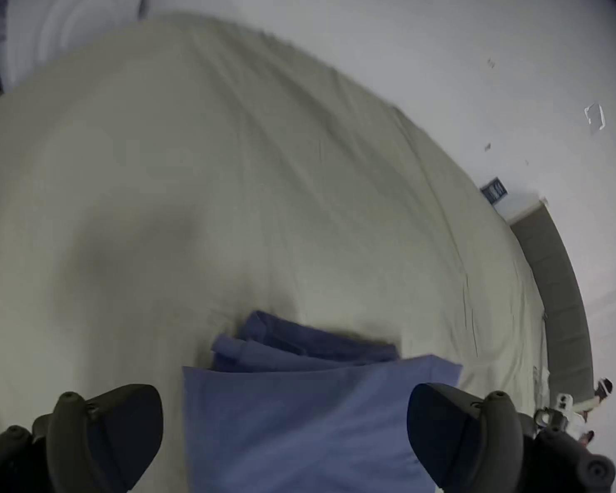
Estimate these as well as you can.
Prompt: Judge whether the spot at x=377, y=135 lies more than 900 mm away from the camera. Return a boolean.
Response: false

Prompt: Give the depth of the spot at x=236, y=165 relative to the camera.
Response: It's roughly 245 mm from the lens.

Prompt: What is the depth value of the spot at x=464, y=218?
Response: The spot at x=464, y=218 sits about 588 mm away.

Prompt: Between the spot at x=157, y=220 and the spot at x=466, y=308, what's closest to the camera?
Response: That's the spot at x=157, y=220.

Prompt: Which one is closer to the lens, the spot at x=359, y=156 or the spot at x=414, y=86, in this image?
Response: Looks like the spot at x=359, y=156.

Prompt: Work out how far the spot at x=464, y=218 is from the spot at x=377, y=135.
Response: Around 339 mm.

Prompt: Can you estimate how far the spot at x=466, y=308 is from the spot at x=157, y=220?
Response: Roughly 472 mm.

